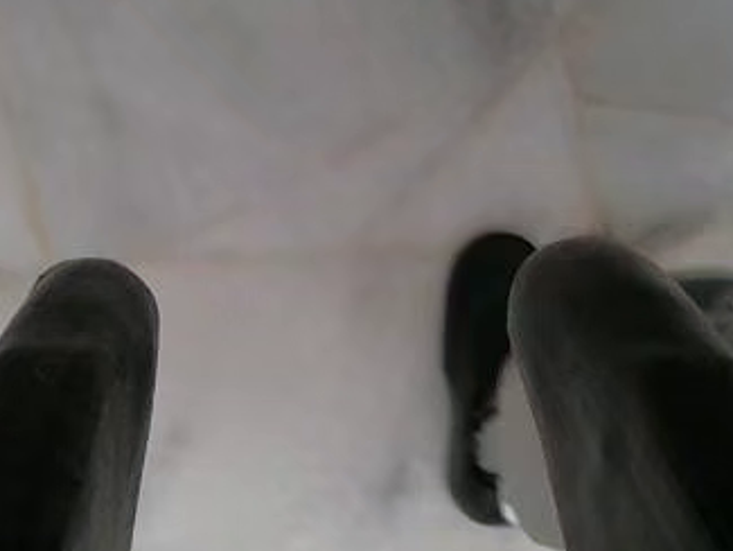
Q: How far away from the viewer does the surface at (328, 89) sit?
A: ~63.2 cm
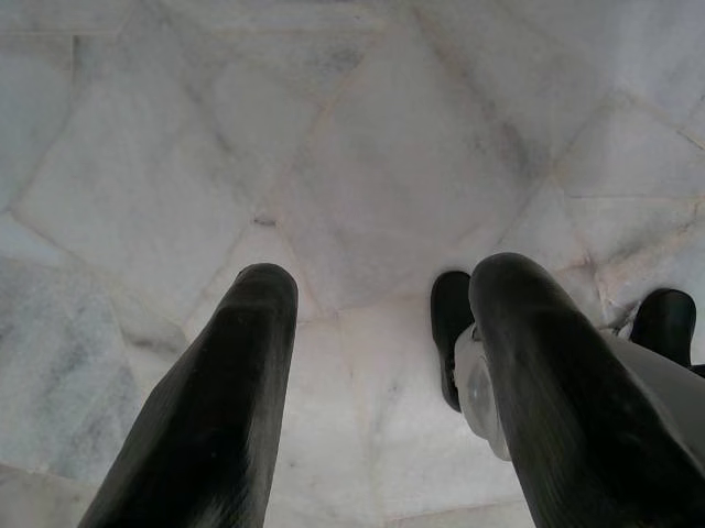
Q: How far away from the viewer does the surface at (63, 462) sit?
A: ~69.2 cm
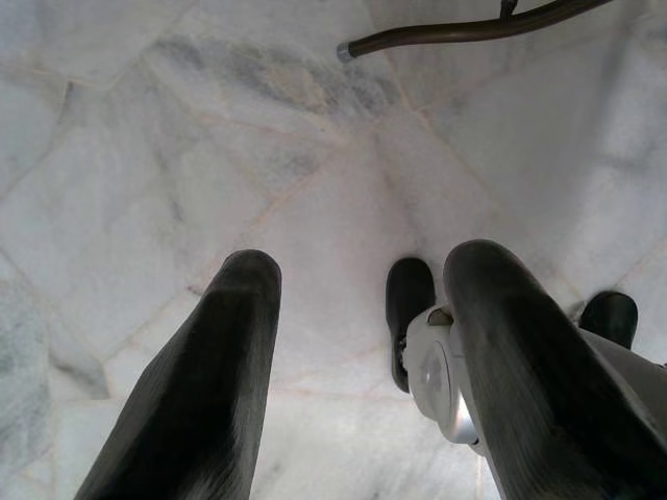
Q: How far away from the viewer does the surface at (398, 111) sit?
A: ~63.1 cm
